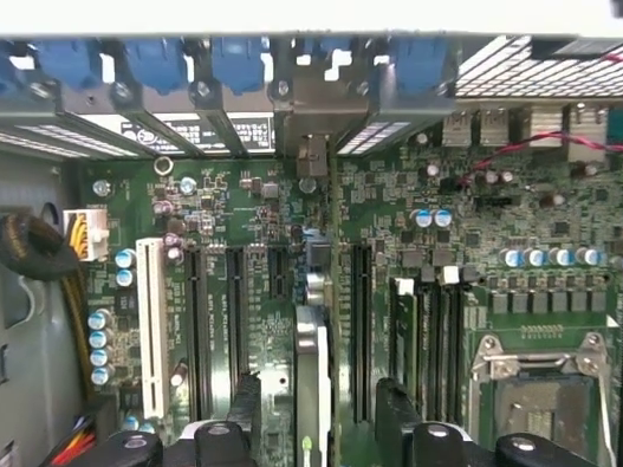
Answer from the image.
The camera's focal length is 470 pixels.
### Need the closer of pixel x=220, y=440 and pixel x=485, y=412 to the camera.
Pixel x=220, y=440.

### Need the closer of pixel x=19, y=420 and pixel x=488, y=271 to the camera.
Pixel x=19, y=420.

### What's the distance to pixel x=132, y=357 from the camera position?
Approx. 22.8 centimeters.

### What distance separates pixel x=226, y=220 from the camera?
Approx. 22.8 centimeters.

### how far is pixel x=19, y=420 from pixel x=488, y=271 in real life
Approx. 22.2 centimeters.

### Is the separation between pixel x=569, y=438 and the camera under 16 centimeters?
No.

